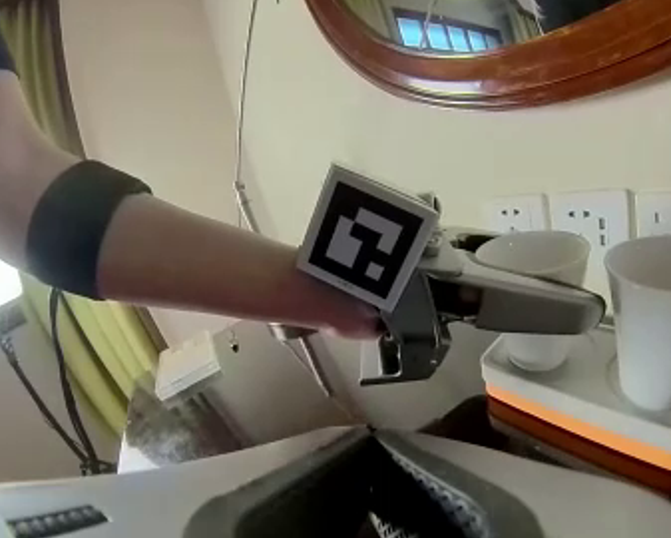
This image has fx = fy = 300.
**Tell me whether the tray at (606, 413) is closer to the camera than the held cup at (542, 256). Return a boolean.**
true

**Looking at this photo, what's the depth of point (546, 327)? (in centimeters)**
14 centimeters

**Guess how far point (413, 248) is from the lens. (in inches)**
6 inches

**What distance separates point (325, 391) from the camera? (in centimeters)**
34 centimeters

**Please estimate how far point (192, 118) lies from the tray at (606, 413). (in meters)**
1.35 meters

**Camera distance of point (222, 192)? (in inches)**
45 inches

